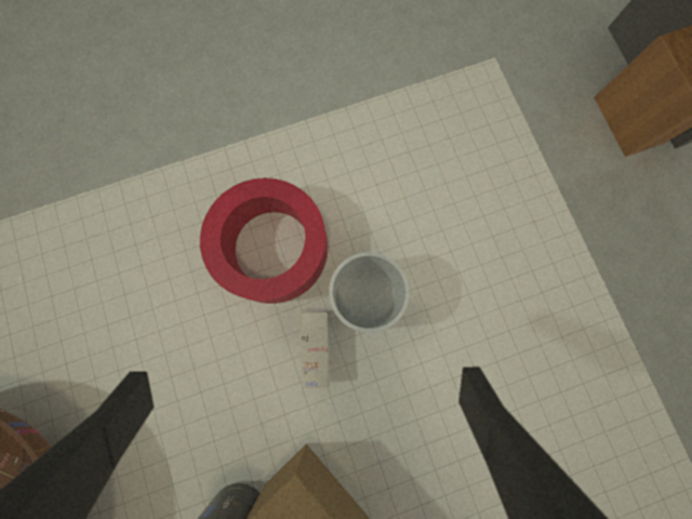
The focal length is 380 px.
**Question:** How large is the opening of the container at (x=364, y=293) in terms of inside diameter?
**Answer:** Approx. 2.4 in.

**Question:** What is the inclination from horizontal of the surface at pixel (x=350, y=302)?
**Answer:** Approx. 0 degrees.

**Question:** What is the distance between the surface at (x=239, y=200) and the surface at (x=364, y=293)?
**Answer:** Approx. 5.8 in.

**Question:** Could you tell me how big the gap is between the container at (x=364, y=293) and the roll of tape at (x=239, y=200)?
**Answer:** Approx. 0.7 in.

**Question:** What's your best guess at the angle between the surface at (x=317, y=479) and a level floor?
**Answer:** Approx. 90 degrees.

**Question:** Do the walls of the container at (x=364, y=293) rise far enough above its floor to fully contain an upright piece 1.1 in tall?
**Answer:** Yep.

